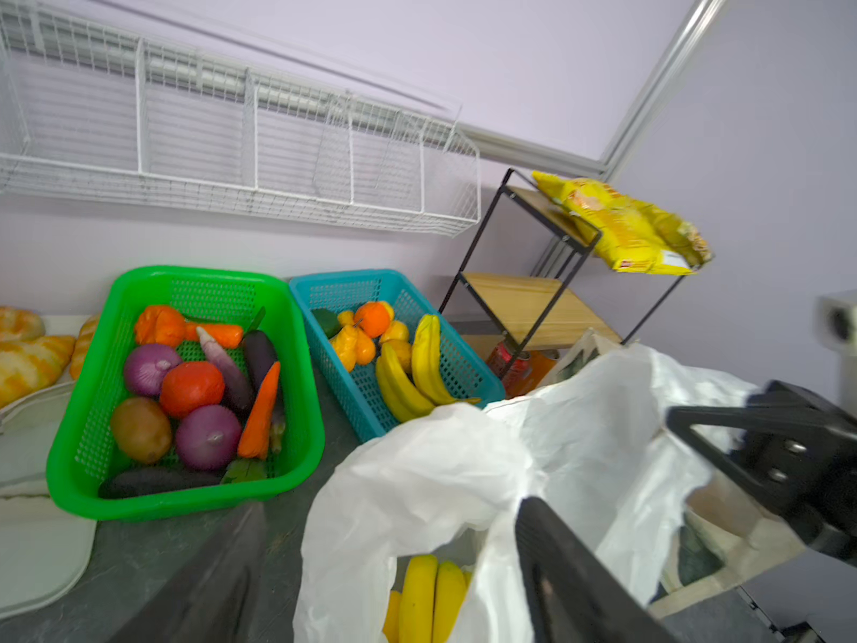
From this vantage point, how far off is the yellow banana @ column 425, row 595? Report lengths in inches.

approx. 14.4 inches

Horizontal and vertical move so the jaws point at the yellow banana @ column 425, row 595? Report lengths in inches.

1.8 inches right, 12.3 inches down

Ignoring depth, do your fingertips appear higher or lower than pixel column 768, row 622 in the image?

higher

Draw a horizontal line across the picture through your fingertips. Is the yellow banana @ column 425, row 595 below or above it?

below

